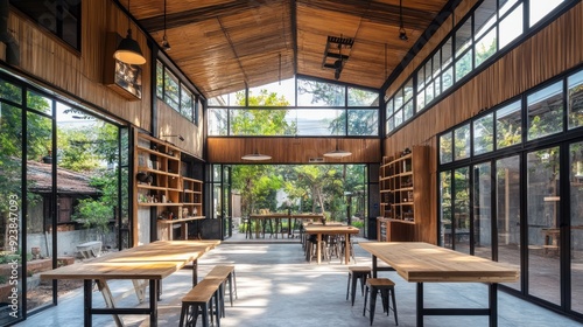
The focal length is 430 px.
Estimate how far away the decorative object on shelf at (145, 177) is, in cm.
733.2
